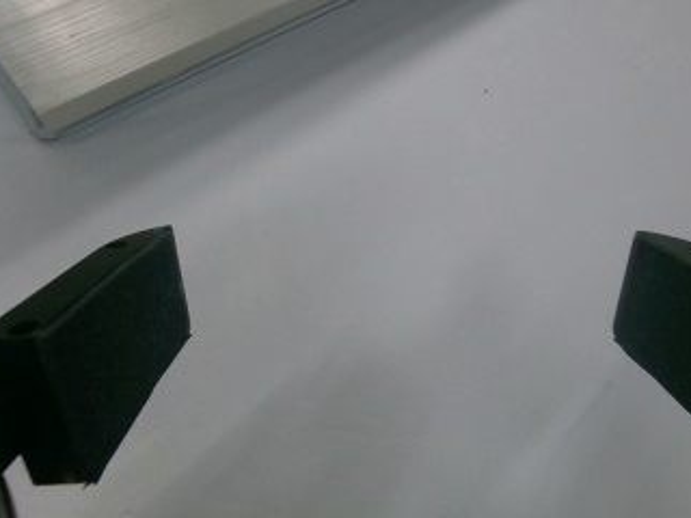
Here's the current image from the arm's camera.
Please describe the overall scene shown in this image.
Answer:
The image shows a mostly empty, pale surface with soft shadows across it. Two dark gripper fingers extend into view from the left and right sides. Part of a silvery, straight-edged object with a finely lined top is visible in one corner.
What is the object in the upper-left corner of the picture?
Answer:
It is a partly visible, flat, silvery object with a finely lined surface and straight edges.
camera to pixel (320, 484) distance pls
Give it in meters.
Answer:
0.123
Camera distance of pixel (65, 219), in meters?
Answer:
0.174
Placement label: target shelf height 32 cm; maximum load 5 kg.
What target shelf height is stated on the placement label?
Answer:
The stated target shelf height is 32 cm.
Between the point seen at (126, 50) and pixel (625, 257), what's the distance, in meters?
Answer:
0.215
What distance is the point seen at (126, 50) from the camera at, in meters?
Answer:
0.203
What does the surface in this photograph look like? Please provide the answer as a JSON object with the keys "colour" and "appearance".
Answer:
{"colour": "pale grey or white", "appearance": "smooth and mostly plain, with soft shadows"}
